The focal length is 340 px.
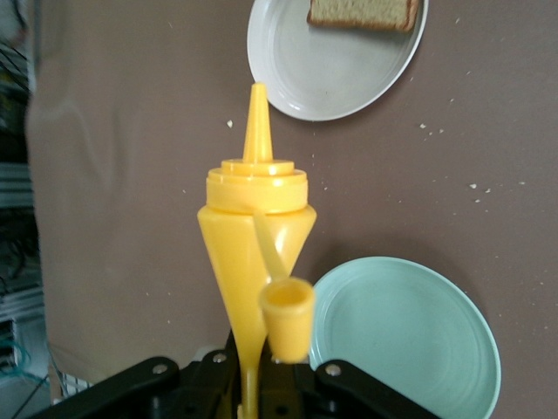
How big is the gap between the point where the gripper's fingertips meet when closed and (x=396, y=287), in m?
0.23

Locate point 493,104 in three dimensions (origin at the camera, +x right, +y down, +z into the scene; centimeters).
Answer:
(19.3, -9.7, 30.5)

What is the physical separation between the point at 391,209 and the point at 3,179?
1423 mm

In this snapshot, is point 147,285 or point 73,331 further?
point 73,331

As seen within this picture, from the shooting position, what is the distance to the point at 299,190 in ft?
0.41

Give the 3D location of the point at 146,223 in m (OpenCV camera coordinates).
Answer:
(-0.215, 0.019, 0.535)

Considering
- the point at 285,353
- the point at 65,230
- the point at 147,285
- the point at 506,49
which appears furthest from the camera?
the point at 65,230

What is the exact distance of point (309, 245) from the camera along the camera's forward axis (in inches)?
15.77

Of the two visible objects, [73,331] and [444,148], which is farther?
[73,331]

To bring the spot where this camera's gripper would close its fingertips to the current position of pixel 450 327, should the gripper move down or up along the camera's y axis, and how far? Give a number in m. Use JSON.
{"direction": "down", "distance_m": 0.054}

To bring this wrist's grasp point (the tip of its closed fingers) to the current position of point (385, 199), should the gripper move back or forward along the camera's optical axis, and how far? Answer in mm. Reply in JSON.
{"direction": "forward", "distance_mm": 192}

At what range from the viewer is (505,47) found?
0.980 ft

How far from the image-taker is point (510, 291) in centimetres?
30.7

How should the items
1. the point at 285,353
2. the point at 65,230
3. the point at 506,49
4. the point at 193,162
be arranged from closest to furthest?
the point at 285,353
the point at 506,49
the point at 193,162
the point at 65,230

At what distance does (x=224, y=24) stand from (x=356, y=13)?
0.631 feet

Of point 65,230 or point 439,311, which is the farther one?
point 65,230

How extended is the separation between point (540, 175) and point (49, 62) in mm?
791

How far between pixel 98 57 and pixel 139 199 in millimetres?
257

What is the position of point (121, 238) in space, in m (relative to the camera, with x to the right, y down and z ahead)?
(-0.270, 0.047, 0.567)

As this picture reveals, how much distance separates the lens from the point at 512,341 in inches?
12.17

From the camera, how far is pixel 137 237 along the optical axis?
1.797 ft

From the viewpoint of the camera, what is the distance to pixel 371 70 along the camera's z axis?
0.35 metres

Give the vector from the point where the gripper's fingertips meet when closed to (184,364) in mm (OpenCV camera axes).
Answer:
(-138, 176, 352)

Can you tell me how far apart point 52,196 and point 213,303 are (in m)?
0.43

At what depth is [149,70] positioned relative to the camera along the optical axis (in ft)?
1.68

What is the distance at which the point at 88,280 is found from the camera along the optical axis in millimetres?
621

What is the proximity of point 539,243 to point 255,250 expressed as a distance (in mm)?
295
